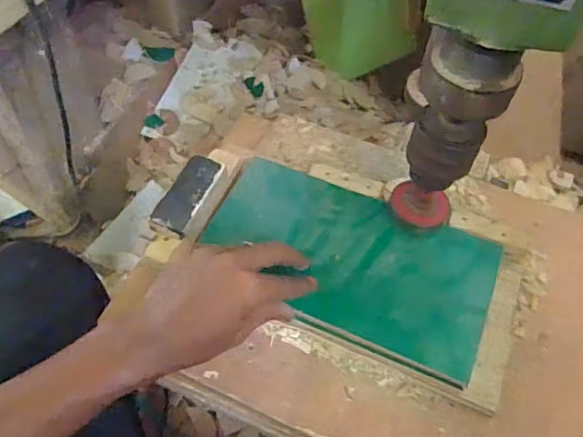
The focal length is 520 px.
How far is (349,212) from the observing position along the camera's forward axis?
1.566ft

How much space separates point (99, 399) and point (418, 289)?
0.263 meters

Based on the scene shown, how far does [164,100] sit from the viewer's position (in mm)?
876

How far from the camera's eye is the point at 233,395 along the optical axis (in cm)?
42.5

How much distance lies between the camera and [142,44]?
0.883 metres

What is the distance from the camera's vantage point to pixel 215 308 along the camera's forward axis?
1.210ft

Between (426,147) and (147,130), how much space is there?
22.33 inches

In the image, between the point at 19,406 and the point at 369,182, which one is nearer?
the point at 19,406

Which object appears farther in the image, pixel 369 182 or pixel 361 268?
pixel 369 182

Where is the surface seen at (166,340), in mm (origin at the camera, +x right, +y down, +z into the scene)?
(-86, 84, 354)

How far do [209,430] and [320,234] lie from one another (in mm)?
433

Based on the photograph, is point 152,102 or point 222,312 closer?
point 222,312

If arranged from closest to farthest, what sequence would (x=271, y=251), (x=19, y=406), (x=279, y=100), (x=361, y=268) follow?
(x=19, y=406) < (x=271, y=251) < (x=361, y=268) < (x=279, y=100)

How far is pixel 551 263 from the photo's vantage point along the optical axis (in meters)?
0.500

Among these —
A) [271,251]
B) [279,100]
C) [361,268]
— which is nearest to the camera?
[271,251]

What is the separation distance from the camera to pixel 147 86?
87.4cm

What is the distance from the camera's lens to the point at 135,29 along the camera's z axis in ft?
3.035

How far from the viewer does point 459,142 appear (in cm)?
38.7

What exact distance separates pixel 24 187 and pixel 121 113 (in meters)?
0.186

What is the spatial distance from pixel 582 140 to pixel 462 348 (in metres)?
0.652

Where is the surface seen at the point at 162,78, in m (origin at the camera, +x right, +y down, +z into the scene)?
(-0.223, -0.242, 0.893)

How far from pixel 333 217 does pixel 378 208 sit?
43 millimetres

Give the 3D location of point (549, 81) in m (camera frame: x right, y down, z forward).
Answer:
(0.430, -0.228, 0.873)
